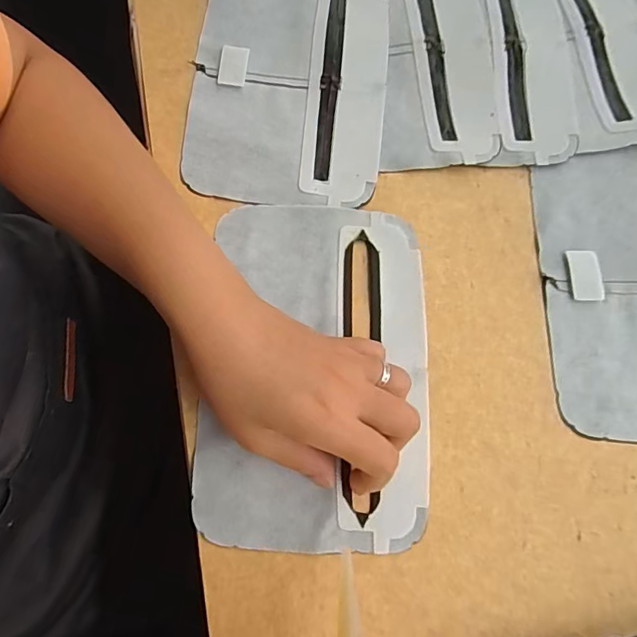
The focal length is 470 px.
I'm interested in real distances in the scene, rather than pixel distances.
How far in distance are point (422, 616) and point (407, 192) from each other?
24.4 cm

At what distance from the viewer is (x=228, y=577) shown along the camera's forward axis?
0.849 feet

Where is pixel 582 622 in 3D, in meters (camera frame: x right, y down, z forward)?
(0.135, 0.158, 0.282)

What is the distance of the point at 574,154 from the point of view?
33.5 cm

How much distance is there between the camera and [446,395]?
0.296m

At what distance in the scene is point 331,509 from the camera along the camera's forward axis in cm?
27.2

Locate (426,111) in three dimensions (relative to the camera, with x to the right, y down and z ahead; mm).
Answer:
(72, -142, 325)

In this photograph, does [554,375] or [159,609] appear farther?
[159,609]

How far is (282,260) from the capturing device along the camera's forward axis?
0.294m

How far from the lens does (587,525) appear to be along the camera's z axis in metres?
0.294

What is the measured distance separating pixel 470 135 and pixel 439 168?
3.2cm

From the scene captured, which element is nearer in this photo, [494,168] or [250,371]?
[250,371]

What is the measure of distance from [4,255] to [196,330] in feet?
0.411

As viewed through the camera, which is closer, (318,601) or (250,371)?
(250,371)

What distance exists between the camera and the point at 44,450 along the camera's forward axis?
393 mm

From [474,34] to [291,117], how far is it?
0.147 m

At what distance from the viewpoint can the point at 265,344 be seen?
23.0 centimetres

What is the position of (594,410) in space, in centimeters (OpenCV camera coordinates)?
(15.9, 5.2, 30.6)

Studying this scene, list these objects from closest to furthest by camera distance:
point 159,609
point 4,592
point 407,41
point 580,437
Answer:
point 580,437 → point 407,41 → point 4,592 → point 159,609

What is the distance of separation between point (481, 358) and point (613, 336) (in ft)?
0.267

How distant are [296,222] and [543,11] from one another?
0.246 m

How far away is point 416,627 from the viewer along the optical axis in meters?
0.271

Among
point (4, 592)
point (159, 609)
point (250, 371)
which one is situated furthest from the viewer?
point (159, 609)
